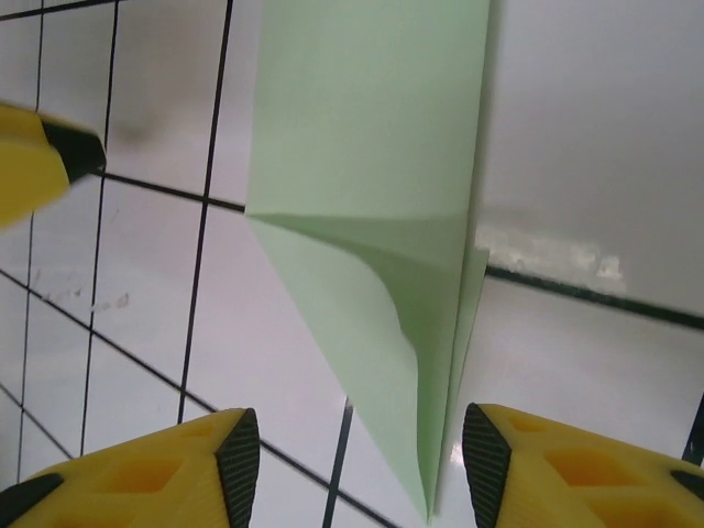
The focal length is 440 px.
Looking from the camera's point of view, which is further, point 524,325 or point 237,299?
point 237,299

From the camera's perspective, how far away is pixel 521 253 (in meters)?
0.129

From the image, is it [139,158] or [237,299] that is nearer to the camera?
[237,299]

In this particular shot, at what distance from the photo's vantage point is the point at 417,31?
14.4 centimetres

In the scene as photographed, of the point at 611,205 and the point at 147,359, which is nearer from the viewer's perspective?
the point at 611,205

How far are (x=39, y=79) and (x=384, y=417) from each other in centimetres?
33.6

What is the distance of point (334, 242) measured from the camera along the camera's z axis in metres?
0.167

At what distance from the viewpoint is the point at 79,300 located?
28.6cm

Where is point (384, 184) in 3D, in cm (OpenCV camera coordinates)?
(1.2, -3.0, 15.4)

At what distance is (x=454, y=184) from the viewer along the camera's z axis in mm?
139

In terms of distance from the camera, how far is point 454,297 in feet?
0.462

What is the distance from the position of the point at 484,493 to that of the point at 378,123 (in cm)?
11.9

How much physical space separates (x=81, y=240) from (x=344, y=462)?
22.7 centimetres

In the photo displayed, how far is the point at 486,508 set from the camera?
7.9 cm

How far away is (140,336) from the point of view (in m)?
0.247

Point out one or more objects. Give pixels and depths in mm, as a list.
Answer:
- paper (363, 165): 158 mm

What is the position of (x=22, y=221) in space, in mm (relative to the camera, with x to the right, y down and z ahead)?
(-256, -37, 334)

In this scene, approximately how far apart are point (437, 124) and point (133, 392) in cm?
22.6
